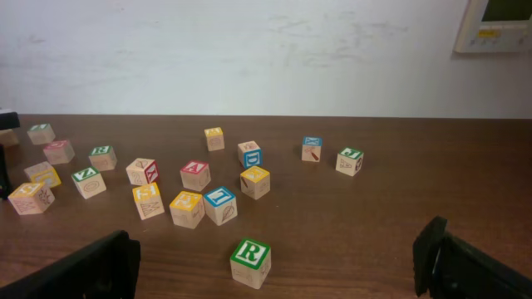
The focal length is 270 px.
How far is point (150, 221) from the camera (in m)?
0.342
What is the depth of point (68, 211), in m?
0.363
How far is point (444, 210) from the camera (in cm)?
34.8
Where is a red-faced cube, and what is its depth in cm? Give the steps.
Pixel: (194, 171)
Edges: (182, 177), (209, 173)
Size in pixels = sqrt((209 - 182)^2 + (177 - 173)^2) = 27 px
Actual size ≈ 3.9 cm
Distance from the camera = focal length * actual size / size in pixels = 270 * 3.9 / 27 = 39.0 cm
